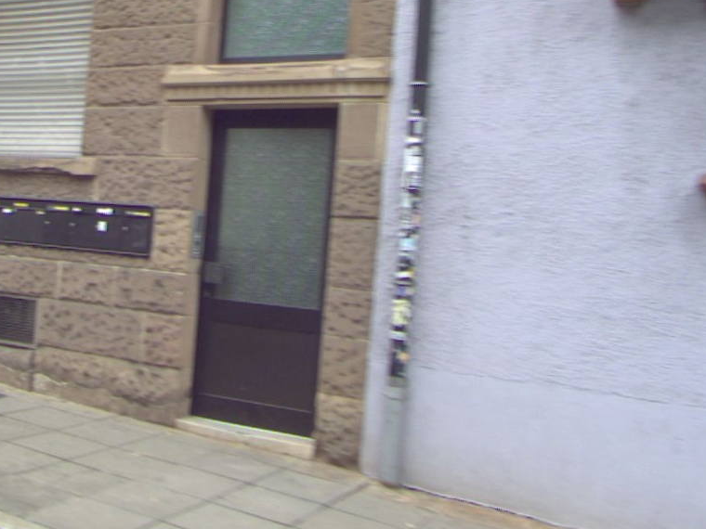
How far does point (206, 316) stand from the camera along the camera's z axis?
6.95m

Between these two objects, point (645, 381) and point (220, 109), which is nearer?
point (645, 381)

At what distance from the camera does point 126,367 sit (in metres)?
6.93

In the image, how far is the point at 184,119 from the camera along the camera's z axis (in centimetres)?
681

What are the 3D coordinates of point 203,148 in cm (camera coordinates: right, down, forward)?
(-112, -84, 680)

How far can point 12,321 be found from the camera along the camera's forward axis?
8005mm

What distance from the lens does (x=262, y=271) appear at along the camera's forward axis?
267 inches

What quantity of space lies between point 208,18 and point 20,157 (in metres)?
1.99

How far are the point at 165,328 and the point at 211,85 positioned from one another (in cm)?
179

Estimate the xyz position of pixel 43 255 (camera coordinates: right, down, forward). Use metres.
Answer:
(-2.54, -0.06, 7.26)

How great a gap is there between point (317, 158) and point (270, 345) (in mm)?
1360

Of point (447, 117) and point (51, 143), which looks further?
point (51, 143)

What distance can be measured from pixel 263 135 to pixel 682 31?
3288 mm

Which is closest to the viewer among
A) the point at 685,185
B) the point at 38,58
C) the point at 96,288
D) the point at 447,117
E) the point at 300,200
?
the point at 685,185

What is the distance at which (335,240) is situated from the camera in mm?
6376

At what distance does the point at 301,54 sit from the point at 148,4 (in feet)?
4.37

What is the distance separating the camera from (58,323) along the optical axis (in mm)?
7176

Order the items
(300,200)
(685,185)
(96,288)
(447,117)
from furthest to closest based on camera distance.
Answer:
(96,288) → (300,200) → (447,117) → (685,185)

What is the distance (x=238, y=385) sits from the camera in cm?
676

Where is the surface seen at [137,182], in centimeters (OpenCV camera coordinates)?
(-166, -61, 694)

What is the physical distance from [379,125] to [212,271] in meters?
1.63

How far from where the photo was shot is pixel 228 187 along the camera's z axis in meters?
6.94

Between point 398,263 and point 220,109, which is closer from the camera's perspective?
point 398,263
